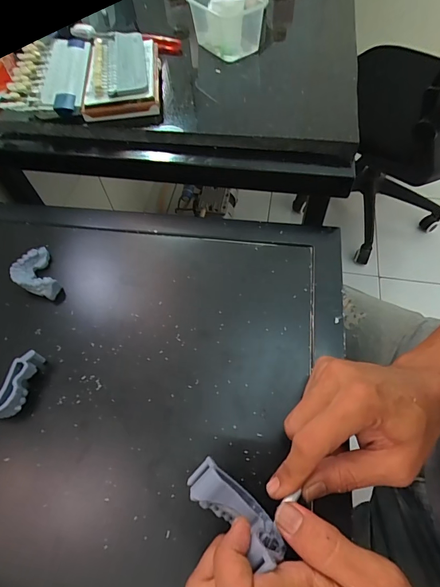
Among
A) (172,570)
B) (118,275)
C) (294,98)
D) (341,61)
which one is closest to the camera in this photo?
(172,570)

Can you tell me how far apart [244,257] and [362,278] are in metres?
0.953

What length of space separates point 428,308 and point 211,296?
3.594 feet

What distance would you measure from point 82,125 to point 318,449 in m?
0.448

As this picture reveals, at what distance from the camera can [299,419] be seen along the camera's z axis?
0.257 meters

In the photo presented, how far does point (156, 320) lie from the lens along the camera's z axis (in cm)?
36.6

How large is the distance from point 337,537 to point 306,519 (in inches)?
0.75

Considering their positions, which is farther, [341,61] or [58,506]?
[341,61]

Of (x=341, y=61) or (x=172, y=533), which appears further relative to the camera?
(x=341, y=61)

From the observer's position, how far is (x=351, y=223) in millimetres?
1210

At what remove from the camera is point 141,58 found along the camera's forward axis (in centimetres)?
45.8

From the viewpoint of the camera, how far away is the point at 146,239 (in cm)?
42.0

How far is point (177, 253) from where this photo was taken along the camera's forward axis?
1.334 ft

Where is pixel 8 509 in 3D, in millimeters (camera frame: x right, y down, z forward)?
(-175, 179, 286)

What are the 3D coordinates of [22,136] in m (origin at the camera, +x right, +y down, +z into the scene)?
(-0.267, -0.211, 0.464)

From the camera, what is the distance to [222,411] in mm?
316

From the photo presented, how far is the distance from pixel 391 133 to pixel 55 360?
1.058 m

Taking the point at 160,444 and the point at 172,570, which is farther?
the point at 160,444

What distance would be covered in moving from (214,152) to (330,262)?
0.196 metres

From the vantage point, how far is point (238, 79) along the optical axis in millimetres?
503

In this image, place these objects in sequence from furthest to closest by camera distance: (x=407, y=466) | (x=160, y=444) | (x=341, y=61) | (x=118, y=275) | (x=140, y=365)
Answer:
1. (x=341, y=61)
2. (x=118, y=275)
3. (x=140, y=365)
4. (x=160, y=444)
5. (x=407, y=466)

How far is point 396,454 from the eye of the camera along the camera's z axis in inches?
9.14

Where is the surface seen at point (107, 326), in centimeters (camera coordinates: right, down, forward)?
(-11.9, 3.5, 36.6)
